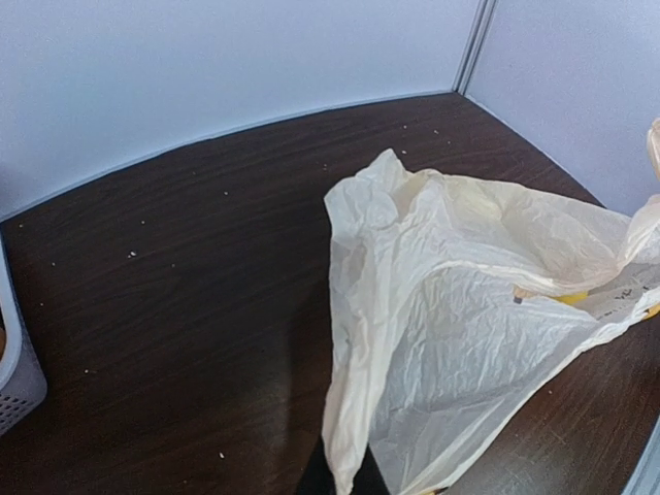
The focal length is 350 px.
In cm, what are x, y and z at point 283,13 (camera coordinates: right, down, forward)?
(-8.4, -36.8, 43.1)

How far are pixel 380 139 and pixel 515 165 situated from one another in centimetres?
25.5

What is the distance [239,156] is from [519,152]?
514mm

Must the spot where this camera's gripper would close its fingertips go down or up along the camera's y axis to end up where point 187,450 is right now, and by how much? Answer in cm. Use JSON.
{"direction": "down", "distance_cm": 10.2}

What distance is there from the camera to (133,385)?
257mm

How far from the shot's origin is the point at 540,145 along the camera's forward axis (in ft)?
2.172

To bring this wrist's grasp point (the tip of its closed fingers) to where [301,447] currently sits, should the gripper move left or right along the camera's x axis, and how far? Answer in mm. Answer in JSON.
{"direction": "left", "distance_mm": 31}

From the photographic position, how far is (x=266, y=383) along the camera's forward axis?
28.1cm

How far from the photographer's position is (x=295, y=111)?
568 mm

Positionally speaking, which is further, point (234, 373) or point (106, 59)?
point (106, 59)

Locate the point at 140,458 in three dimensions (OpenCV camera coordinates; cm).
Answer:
(-16.2, 16.3, 22.0)

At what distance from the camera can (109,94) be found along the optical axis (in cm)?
36.7

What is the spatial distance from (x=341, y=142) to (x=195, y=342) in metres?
0.368

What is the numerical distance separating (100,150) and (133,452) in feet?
1.353

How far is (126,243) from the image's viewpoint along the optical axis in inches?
13.79

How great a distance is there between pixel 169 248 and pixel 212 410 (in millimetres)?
188

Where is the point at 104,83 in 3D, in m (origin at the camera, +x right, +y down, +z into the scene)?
(-0.314, -0.235, 0.352)

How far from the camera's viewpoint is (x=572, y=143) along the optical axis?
1.957ft

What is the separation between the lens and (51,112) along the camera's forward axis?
1.069 feet

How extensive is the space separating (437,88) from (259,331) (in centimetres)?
70.0

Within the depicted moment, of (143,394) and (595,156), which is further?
(595,156)

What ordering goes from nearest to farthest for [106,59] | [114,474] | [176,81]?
[114,474]
[106,59]
[176,81]

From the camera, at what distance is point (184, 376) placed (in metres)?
0.272

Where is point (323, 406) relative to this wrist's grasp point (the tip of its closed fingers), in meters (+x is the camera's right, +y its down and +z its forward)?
(-0.014, 0.072, 0.182)

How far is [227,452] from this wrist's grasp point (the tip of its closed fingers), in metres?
0.199

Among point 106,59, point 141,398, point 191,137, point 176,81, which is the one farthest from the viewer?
point 191,137

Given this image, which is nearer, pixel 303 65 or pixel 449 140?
pixel 303 65
